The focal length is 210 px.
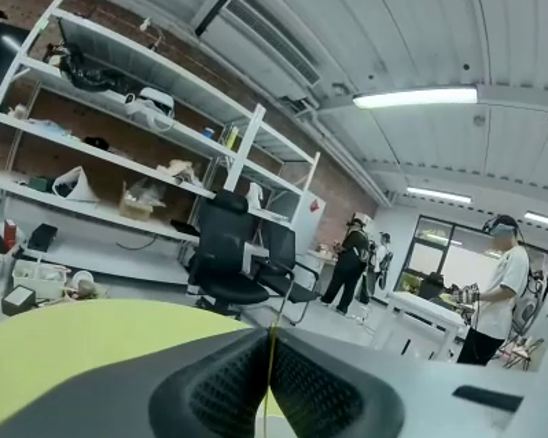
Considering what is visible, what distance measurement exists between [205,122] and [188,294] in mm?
2038

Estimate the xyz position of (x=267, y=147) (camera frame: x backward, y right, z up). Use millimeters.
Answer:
(-2928, -96, 1034)

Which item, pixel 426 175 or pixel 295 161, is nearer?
pixel 295 161

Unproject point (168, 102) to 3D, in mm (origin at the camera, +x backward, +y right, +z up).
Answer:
(-1547, -897, 1014)

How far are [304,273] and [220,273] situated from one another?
2.141 m

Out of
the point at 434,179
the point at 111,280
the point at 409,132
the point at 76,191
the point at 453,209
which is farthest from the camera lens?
the point at 453,209

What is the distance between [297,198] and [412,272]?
199.62 inches

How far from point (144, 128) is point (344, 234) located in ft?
16.379

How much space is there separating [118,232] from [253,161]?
6.712ft

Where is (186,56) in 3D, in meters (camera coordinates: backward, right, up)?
(-2.063, -1.046, 1.987)

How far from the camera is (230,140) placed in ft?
6.562

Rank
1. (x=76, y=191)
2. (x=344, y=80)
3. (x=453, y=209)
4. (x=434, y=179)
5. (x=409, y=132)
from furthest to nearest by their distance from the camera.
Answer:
(x=453, y=209) > (x=434, y=179) > (x=409, y=132) > (x=344, y=80) > (x=76, y=191)

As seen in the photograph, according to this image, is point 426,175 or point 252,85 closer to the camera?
point 252,85

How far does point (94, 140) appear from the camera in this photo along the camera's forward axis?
126.2cm

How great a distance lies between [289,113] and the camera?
3.141m

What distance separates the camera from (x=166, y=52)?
1908mm

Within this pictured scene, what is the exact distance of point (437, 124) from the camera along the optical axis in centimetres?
249.3

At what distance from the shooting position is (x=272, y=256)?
7.054ft

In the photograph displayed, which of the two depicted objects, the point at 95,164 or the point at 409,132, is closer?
the point at 95,164

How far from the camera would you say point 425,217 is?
5591mm

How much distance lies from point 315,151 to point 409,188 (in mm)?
2498

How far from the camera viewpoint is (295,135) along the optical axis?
139.18 inches

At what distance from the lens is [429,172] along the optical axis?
373.5 centimetres
